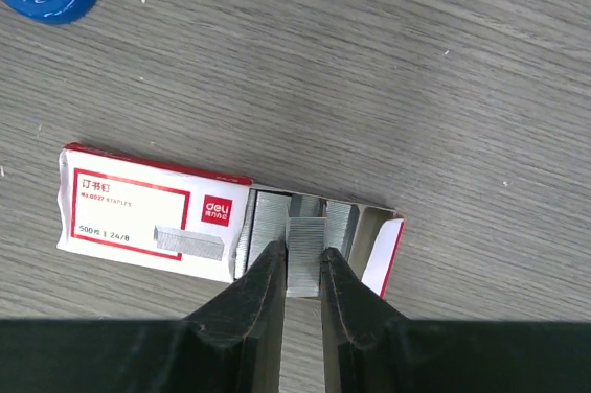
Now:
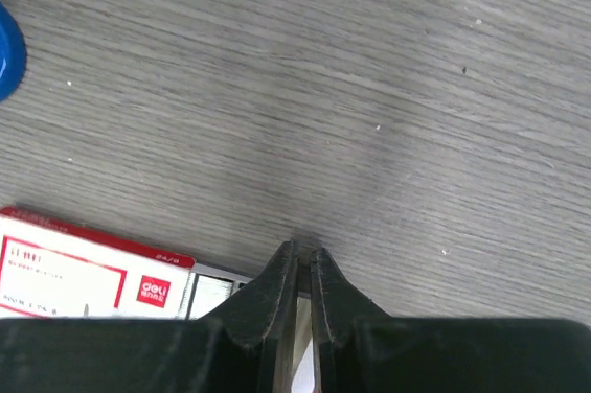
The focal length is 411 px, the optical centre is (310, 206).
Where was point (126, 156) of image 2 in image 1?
[195, 76]
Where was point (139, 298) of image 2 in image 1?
[204, 218]
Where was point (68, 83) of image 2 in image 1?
[142, 0]
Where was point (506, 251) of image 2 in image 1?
[569, 185]
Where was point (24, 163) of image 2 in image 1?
[98, 81]
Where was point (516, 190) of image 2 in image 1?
[584, 122]
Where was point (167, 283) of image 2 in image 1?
[229, 202]
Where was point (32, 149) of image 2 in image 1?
[106, 68]
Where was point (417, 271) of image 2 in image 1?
[477, 202]
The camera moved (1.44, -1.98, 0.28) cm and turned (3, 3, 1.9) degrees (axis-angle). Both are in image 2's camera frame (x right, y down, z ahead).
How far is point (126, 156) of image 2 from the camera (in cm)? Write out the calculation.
Same point in image 1: (195, 76)
Lens distortion: small
Corrected for the turn = (195, 76) rotated by (-3, -3, -1.9) degrees = (169, 102)
Parallax in y = 102 - 156 = -54 px
Pixels from centre = 102 - 206 = -104 px
Depth = (focal length × move down - pixels from centre × move ahead) / parallax = (411 × (-1.98) - (-104) × 0.28) / (-54) = (-813.78 - (-29.12)) / (-54) = -784.66 / (-54) = 14.5 cm
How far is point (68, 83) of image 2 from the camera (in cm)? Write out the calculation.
Same point in image 1: (142, 0)
Lens distortion: small
Corrected for the turn = (142, 0) rotated by (-3, -3, -1.9) degrees = (114, 28)
Parallax in y = 28 - 83 = -55 px
Pixels from centre = 28 - 206 = -178 px
Depth = (focal length × move down - pixels from centre × move ahead) / parallax = (411 × (-1.98) - (-178) × 0.28) / (-55) = (-813.78 - (-49.84)) / (-55) = -763.94 / (-55) = 13.9 cm
